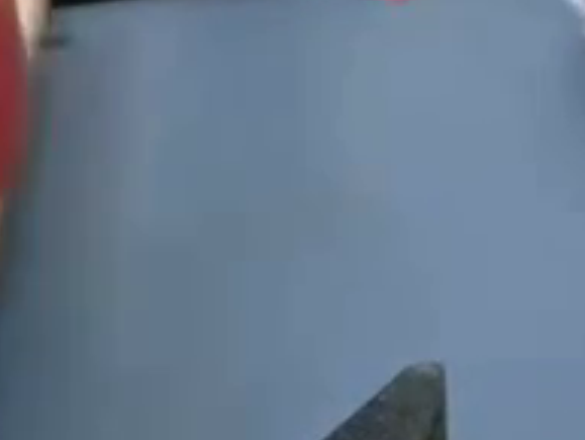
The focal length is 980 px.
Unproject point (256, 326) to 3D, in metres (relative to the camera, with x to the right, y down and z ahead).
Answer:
(-0.017, 0.055, 0.518)

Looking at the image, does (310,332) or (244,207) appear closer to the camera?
(310,332)

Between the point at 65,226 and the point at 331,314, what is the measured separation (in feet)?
0.570

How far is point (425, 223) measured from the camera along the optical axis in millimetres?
553

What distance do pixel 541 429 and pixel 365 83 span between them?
11.25 inches

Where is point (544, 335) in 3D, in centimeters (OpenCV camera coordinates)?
(12.8, 5.9, 48.7)

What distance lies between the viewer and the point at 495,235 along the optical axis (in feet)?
1.772

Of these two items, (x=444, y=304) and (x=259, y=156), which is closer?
(x=444, y=304)

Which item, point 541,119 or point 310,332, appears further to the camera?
point 541,119

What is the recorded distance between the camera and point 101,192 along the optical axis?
0.609m

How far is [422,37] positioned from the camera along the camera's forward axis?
68.2 centimetres

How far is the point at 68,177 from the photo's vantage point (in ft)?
2.040

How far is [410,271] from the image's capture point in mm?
530

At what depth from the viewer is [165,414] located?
0.488 metres

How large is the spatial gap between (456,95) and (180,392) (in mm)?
267

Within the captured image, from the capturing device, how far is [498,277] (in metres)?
0.518

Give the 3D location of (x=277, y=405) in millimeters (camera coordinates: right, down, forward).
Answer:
(-6, 89, 482)

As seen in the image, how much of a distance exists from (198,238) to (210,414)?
0.121m

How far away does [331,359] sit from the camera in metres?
0.496

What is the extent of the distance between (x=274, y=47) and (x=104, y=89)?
11.7 cm

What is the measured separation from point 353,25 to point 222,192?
0.595 ft
